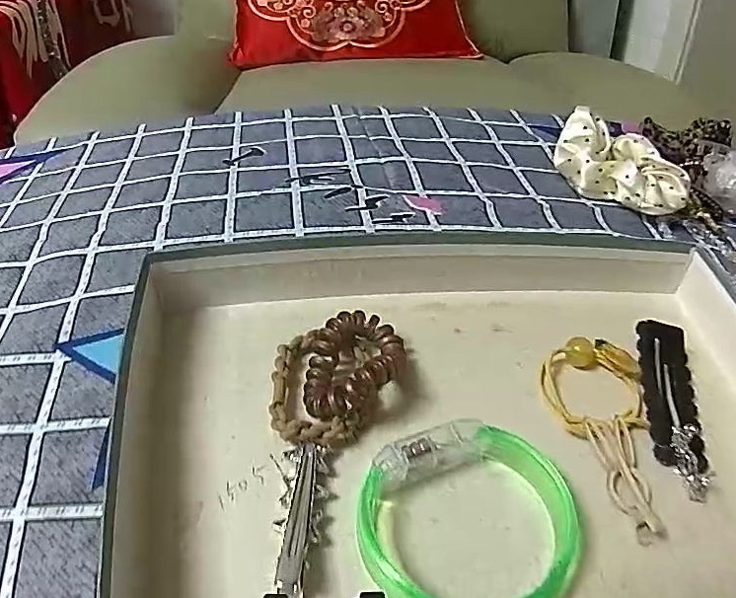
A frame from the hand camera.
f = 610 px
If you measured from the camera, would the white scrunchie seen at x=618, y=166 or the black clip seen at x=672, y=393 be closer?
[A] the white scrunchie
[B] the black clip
B
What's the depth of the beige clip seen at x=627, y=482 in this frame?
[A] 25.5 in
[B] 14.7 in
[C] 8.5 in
C
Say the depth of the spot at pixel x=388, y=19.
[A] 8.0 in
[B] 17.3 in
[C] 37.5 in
C
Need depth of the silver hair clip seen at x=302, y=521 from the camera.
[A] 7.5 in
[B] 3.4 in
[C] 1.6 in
A
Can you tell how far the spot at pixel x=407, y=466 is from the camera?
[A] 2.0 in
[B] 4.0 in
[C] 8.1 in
C
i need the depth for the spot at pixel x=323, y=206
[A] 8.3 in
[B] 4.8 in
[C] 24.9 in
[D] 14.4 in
D
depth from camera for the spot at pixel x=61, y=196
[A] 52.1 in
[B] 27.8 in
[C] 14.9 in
C
